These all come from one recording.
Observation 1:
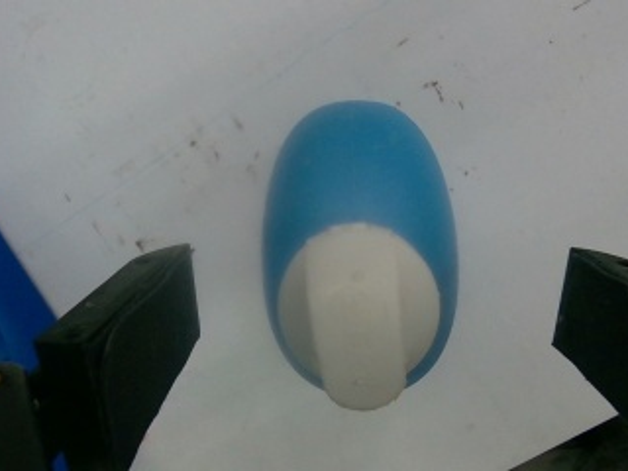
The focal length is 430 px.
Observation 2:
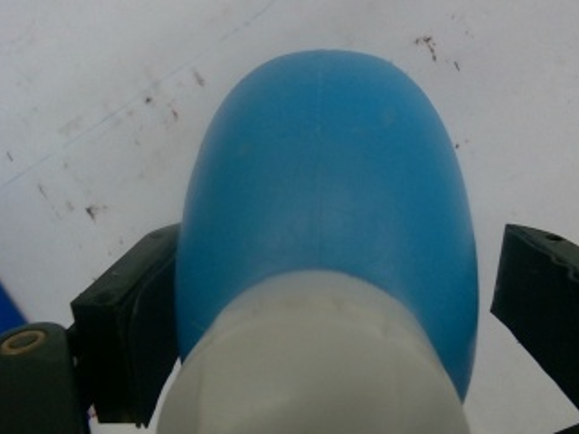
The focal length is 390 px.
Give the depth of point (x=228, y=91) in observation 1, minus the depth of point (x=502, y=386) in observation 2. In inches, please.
1.5
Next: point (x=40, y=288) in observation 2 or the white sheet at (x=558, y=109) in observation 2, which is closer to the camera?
white sheet at (x=558, y=109) in observation 2
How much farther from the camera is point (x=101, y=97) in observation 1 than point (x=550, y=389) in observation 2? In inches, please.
2.0
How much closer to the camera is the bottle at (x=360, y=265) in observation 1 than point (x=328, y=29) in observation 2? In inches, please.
4.9
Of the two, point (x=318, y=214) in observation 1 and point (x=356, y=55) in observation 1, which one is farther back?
point (x=356, y=55) in observation 1
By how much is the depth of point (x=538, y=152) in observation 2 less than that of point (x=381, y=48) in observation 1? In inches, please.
2.1
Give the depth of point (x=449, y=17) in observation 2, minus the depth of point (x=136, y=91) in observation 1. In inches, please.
-3.1
